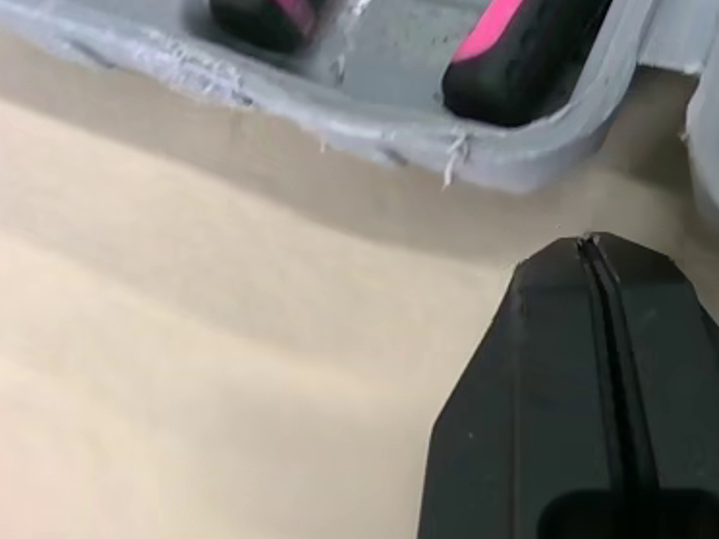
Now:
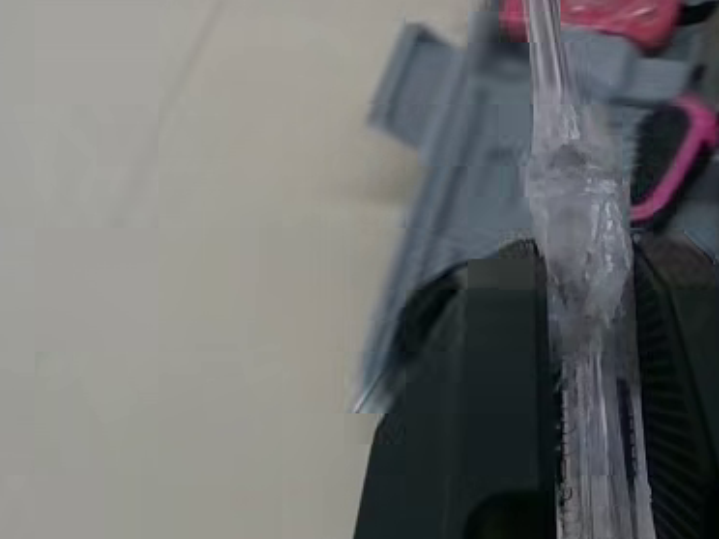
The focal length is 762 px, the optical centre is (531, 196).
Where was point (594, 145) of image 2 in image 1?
moved
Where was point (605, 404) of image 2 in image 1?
moved
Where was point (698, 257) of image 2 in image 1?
on the gripper
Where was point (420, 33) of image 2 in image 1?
out of view
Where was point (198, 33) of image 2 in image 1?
out of view
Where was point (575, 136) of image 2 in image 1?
moved
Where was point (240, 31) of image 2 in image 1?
out of view
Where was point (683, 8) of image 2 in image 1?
out of view
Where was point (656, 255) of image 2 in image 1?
on the gripper
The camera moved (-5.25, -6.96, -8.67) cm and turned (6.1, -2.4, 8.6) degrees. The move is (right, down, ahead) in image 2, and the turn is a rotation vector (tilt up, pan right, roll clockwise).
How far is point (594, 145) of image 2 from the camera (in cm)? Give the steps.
Same point in image 1: it moved, so can't triangulate
Estimated depth: about 9.9 cm
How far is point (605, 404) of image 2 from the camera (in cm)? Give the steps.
Same point in image 1: it moved, so can't triangulate
Estimated depth: about 8.9 cm
